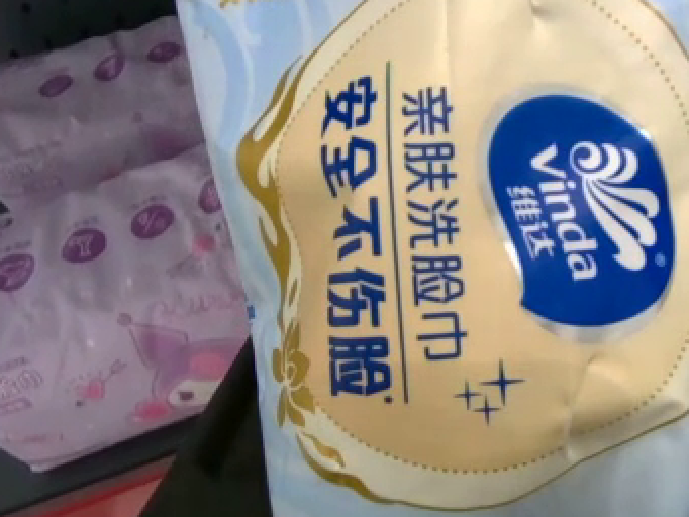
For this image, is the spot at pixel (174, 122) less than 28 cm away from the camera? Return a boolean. False
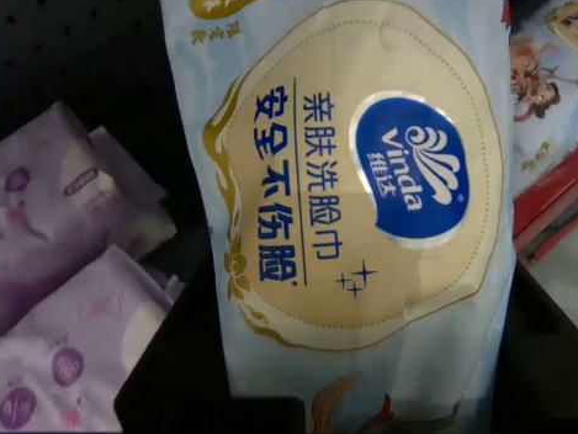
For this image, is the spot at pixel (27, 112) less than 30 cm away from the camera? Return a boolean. False
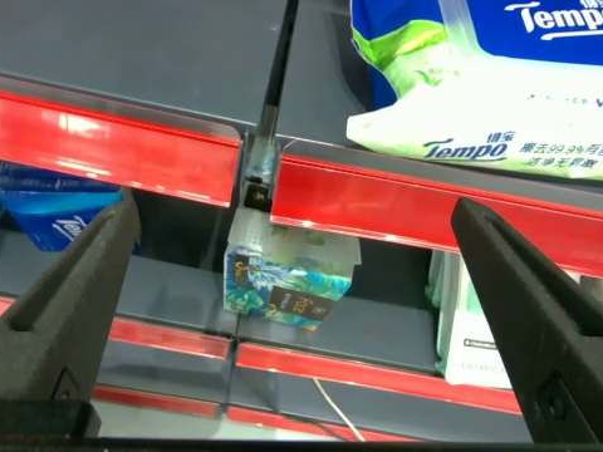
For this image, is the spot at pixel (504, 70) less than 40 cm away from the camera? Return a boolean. True
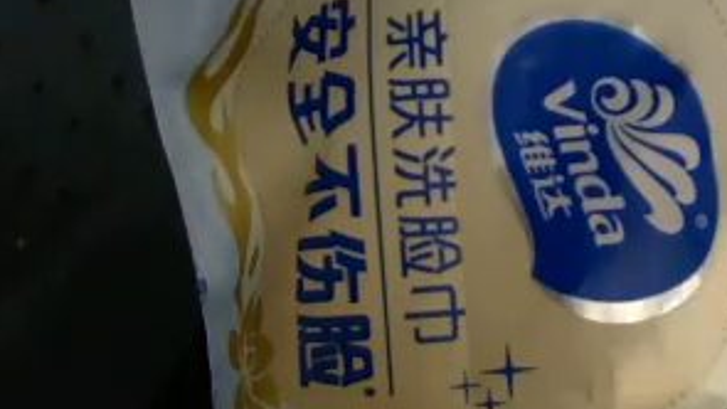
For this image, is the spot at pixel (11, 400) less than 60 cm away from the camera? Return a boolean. True
